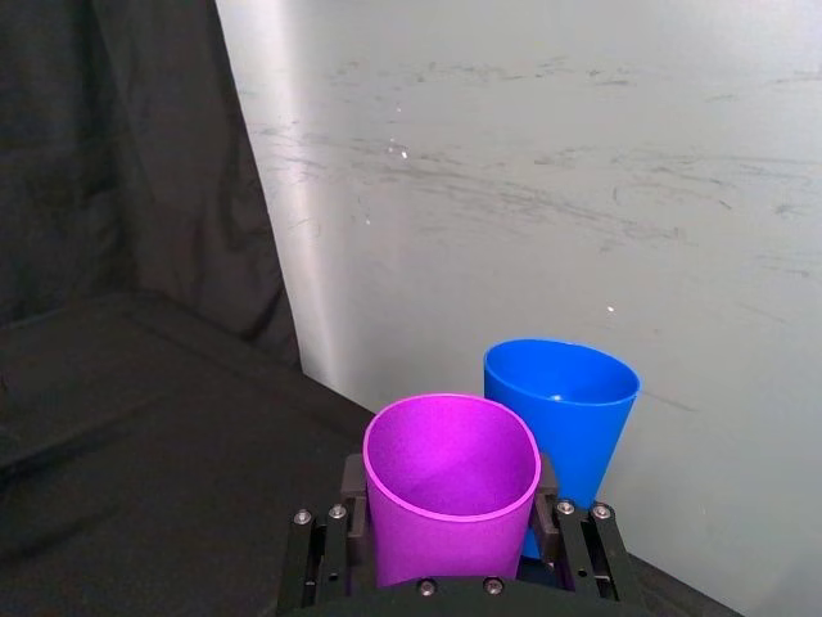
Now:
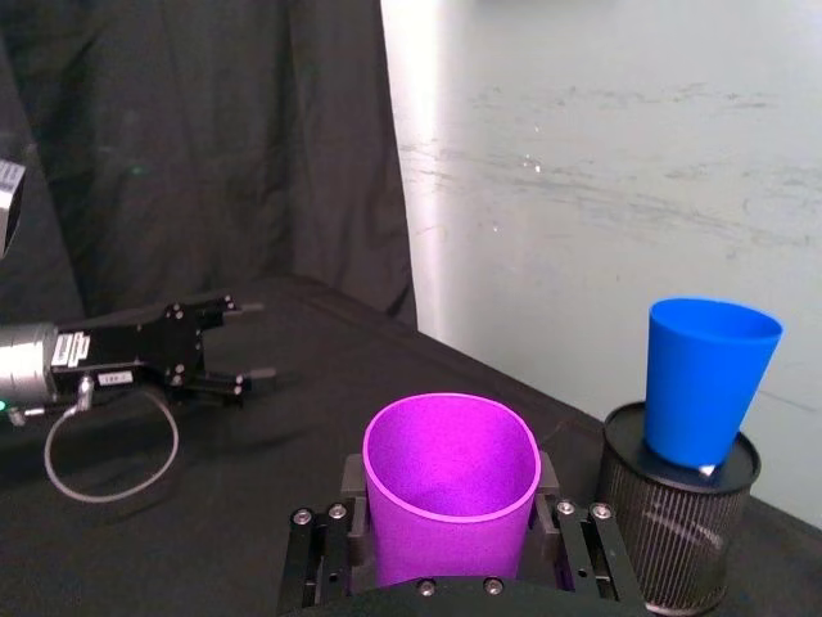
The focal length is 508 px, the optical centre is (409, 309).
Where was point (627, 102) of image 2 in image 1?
[488, 78]
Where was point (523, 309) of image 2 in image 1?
[404, 308]
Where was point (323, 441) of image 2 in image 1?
[114, 533]
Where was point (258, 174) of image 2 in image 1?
[73, 172]
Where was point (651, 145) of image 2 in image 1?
[517, 128]
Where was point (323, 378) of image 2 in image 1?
[137, 434]
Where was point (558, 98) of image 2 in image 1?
[417, 74]
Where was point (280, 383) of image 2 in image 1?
[79, 448]
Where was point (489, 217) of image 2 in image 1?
[361, 209]
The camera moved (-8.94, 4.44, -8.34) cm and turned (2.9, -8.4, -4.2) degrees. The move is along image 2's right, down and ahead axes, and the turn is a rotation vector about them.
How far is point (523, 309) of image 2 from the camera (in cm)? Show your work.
Same point in image 1: (404, 308)
Lens distortion: small
With the camera's turn undone = (404, 308) rotated by (-2.9, 8.4, 4.2) degrees = (478, 336)
Disparity in x = 478 − 523 = -45 px
Pixels from centre = 478 − 409 = 69 px
Depth = (focal length × move right − pixels from centre × move ahead) ÷ disparity = (508 × (-8.94) − 69 × (-8.34)) ÷ (-45) = (-4541.52 − (-575.46)) ÷ (-45) = -3966.06 ÷ (-45) = 88.1 cm
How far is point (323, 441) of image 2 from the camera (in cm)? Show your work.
Same point in image 1: (114, 533)
Lens distortion: small
With the camera's turn undone = (114, 533) rotated by (-2.9, 8.4, 4.2) degrees = (186, 528)
Disparity in x = 186 − 323 = -137 px
Pixels from centre = 186 − 409 = -223 px
Depth = (focal length × move right − pixels from centre × move ahead) ÷ disparity = (508 × (-8.94) − (-223) × (-8.34)) ÷ (-137) = (-4541.52 − 1859.82) ÷ (-137) = -6401.34 ÷ (-137) = 46.7 cm
